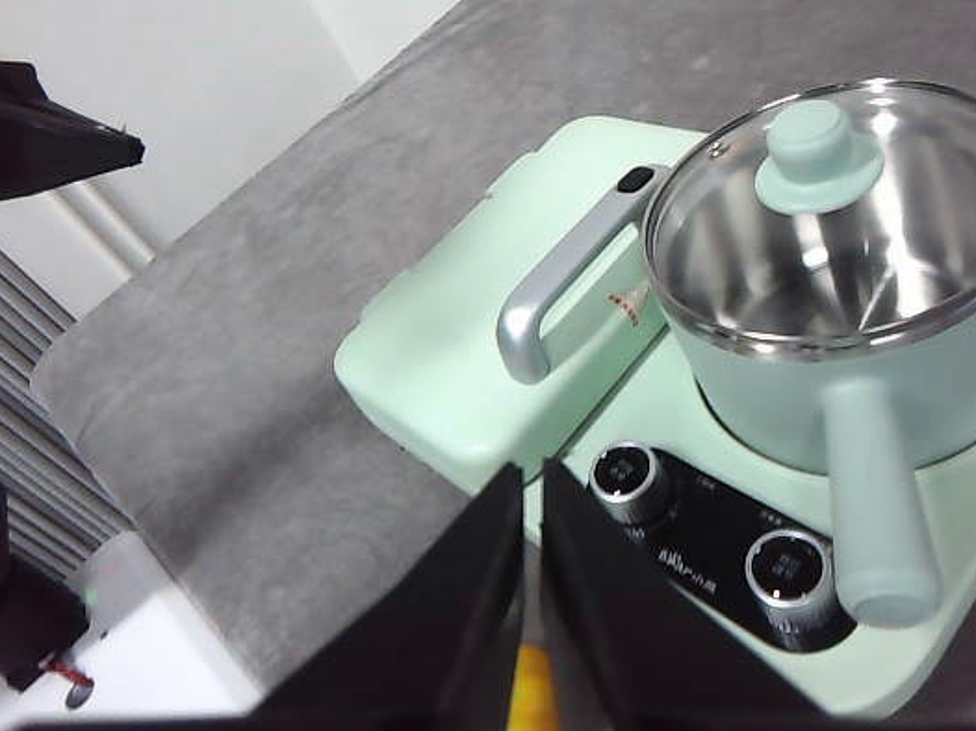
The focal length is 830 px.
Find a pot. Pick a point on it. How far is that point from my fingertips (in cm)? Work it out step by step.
Where the fingertips would meet: pixel (535, 489), depth ~ 12.3 cm
Pot: pixel (841, 249), depth ~ 34.1 cm
Ahead = object depth - fingertip depth = 34.1 - 12.3 = 21.8 cm
Right of the fingertips ~ 12.6 cm
Down from the fingertips ~ -4.6 cm
Straight-line distance = sqrt(ahead**2 + right**2 + down**2) = sqrt(21.8**2 + 12.6**2 + (-4.6)**2) = 25.6 cm
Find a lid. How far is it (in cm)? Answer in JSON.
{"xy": [854, 216], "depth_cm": 33.8}
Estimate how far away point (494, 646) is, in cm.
9.0
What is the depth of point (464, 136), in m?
0.820
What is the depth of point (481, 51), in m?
0.942
